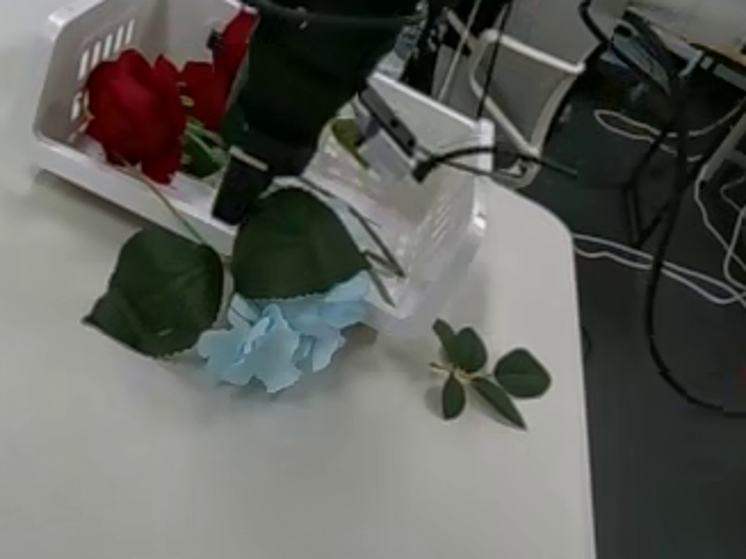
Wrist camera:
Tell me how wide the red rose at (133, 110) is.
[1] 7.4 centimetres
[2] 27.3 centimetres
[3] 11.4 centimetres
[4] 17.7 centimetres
[1] 7.4 centimetres
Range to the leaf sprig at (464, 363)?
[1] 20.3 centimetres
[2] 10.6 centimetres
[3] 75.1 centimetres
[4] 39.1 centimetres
[3] 75.1 centimetres
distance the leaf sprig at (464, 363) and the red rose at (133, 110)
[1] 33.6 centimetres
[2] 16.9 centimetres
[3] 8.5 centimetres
[1] 33.6 centimetres
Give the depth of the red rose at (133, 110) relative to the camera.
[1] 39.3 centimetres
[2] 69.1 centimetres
[2] 69.1 centimetres
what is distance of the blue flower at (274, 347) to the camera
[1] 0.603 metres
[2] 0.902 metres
[1] 0.603 metres
